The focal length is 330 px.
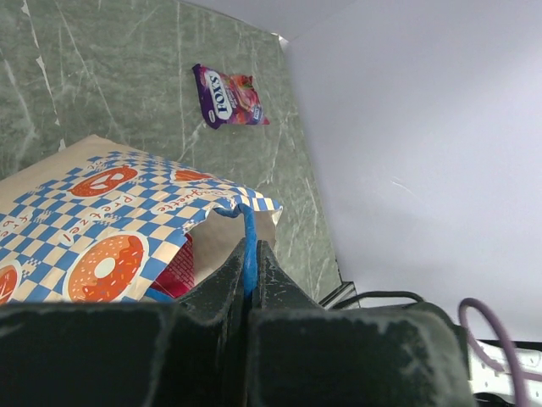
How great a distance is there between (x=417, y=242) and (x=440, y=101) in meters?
0.33

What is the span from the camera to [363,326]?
0.111ft

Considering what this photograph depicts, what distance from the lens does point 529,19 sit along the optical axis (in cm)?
61.5

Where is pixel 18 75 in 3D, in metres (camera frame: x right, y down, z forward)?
(-0.327, -0.168, 0.425)

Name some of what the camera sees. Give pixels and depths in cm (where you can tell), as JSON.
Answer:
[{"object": "loose purple packet", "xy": [228, 95], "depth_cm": 65.4}, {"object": "paper bag", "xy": [93, 212]}]

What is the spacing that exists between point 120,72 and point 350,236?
683mm

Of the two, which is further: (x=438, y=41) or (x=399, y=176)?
(x=399, y=176)

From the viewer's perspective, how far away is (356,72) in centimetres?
83.4

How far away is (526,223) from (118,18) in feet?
2.83

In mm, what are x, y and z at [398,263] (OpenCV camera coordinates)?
(333, 149, 858)

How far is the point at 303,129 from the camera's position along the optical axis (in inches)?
35.94

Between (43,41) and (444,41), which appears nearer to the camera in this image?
(43,41)

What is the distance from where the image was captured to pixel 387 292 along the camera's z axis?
0.89 metres

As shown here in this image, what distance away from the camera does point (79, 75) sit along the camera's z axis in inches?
19.02

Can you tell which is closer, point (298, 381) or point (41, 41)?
point (298, 381)

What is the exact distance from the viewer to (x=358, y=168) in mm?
877

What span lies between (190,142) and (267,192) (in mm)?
213

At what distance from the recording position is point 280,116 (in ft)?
2.76
